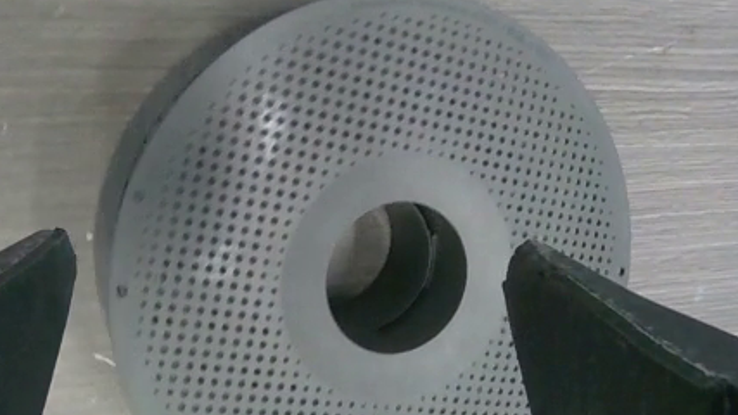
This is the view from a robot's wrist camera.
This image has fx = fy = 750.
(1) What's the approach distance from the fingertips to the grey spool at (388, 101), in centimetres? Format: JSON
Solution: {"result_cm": 9.6}
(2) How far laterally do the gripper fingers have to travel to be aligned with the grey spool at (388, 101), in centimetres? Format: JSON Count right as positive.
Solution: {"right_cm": 3.3}
